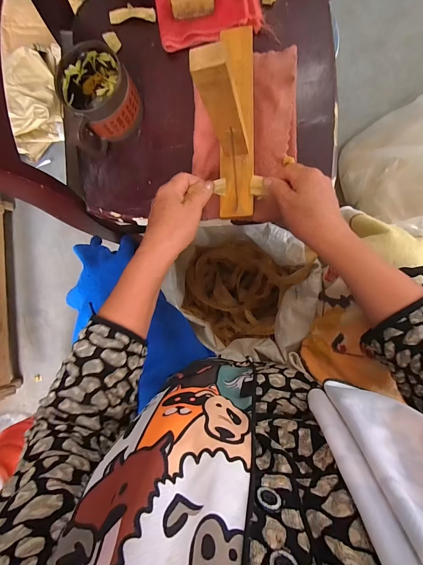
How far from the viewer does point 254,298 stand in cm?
66.3

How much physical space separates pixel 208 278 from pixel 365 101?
687 mm

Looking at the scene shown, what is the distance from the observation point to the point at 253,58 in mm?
400

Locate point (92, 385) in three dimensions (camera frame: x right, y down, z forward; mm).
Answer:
(-116, 101, 273)

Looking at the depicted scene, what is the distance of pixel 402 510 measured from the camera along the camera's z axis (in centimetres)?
14.8

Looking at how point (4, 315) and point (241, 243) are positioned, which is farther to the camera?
point (4, 315)

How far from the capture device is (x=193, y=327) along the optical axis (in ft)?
1.68

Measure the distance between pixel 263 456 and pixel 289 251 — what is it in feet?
1.03

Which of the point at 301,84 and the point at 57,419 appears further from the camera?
the point at 301,84

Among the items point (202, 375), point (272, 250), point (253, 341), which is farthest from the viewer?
point (253, 341)

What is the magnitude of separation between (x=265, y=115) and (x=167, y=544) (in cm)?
45.8

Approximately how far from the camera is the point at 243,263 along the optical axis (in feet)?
2.12

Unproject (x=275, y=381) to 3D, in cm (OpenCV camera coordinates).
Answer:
(6.9, 10.7, 30.2)

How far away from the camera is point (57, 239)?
948 millimetres

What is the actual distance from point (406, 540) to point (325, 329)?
0.27m

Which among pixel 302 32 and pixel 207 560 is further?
pixel 302 32

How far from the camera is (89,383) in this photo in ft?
0.89

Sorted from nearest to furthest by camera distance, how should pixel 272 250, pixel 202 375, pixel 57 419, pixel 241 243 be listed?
pixel 57 419 → pixel 202 375 → pixel 272 250 → pixel 241 243

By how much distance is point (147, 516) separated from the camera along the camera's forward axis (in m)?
0.14

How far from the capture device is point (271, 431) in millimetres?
240

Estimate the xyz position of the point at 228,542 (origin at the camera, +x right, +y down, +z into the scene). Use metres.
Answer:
(0.009, 0.136, 0.146)

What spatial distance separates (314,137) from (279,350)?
321 mm

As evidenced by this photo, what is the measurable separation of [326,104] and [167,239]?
0.30m
